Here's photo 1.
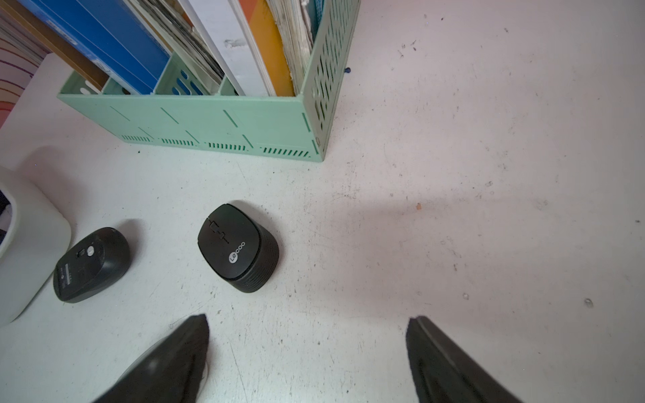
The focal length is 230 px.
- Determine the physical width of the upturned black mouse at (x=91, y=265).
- Around 6.1 centimeters
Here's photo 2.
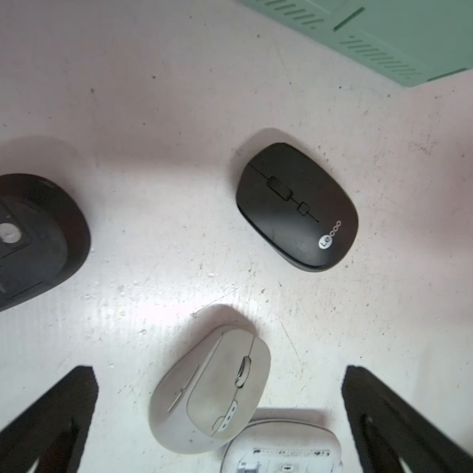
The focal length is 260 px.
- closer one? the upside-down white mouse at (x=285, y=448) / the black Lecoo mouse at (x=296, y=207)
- The black Lecoo mouse
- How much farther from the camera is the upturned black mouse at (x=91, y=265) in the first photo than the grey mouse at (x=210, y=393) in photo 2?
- 7.4 centimeters
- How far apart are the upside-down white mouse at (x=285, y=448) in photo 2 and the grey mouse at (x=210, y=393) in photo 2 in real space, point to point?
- Around 9.7 centimeters
